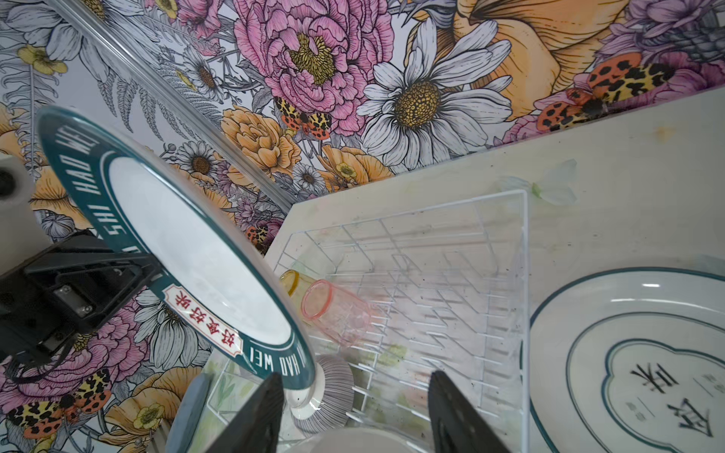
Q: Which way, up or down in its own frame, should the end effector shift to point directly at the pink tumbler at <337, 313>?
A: Move down.
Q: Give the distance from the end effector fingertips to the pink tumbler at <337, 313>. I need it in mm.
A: The pink tumbler at <337, 313> is 291 mm away.
